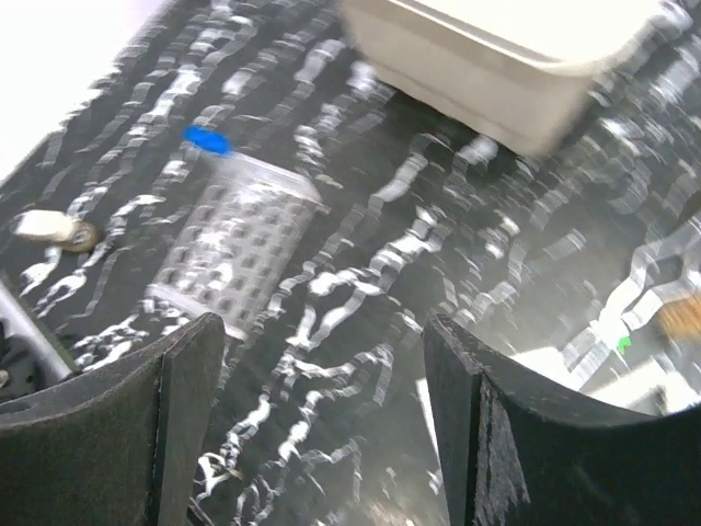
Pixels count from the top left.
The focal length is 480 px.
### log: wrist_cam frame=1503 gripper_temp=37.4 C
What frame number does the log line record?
1503

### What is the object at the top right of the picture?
a beige plastic bin

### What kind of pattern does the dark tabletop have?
white marble-like veins

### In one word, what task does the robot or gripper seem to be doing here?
sorting

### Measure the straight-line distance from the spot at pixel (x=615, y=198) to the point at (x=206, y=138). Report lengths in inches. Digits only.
11.6

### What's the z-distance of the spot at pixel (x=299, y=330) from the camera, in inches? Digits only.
14.3

